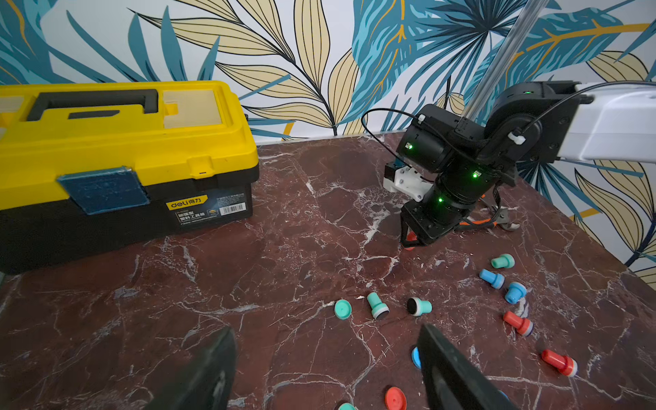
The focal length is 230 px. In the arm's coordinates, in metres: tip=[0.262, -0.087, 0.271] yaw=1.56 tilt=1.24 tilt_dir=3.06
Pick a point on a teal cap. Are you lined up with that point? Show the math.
Teal cap: pixel (342, 306)
Spot straight below the gripper: (287, 403)
Offset right in the image ≈ 0.073 m
Offset up in the image ≈ 0.112 m
Image right, in the arm's axes = (cos(yaw), sin(yaw)) = (cos(1.56), sin(1.56)) = (0.011, 1.000)
Image up, in the arm's axes = (-sin(yaw), cos(yaw)) = (-1.000, 0.011)
Move = offset right * image right + offset up * image up = 0.073 * (0.011, 1.000) + 0.112 * (-1.000, 0.011) = (-0.111, 0.074) m
Target = tip + move = (0.262, -0.087) + (-0.111, 0.074) = (0.151, -0.013) m
Distance to move = sqrt((-0.111)^2 + 0.074^2) = 0.133 m
Lined up (within 0.02 m)? 0.133 >= 0.02, so no
